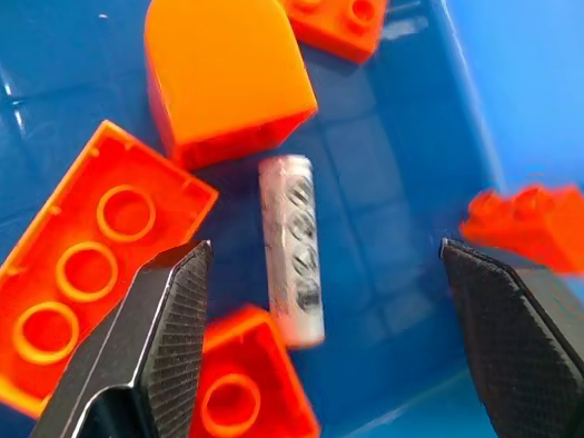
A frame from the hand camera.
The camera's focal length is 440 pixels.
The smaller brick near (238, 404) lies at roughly 100mm from the camera.
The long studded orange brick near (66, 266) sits 97mm from the camera.
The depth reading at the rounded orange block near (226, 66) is 95mm.
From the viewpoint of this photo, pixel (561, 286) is 76mm away.
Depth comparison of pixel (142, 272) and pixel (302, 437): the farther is pixel (302, 437).
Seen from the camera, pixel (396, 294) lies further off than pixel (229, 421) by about 36mm.
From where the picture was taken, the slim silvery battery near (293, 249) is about 114mm away.
